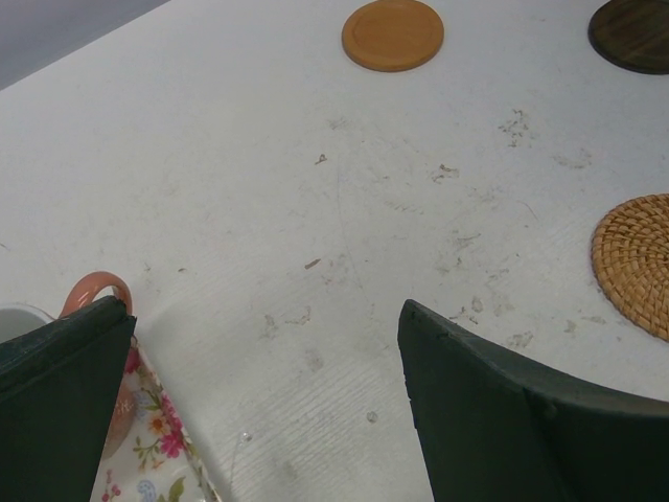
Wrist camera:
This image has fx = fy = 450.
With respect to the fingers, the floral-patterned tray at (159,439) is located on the left.
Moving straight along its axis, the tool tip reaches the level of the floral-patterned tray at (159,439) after 0.8 cm.
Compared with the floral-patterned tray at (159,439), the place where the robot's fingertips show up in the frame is higher.
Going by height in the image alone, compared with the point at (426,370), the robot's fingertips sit higher.
